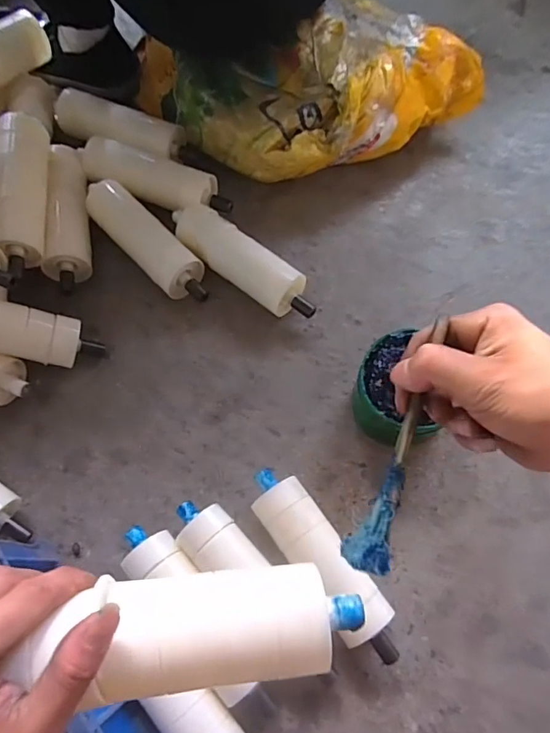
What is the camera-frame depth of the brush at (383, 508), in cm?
27.8
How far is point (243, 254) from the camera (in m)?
0.60
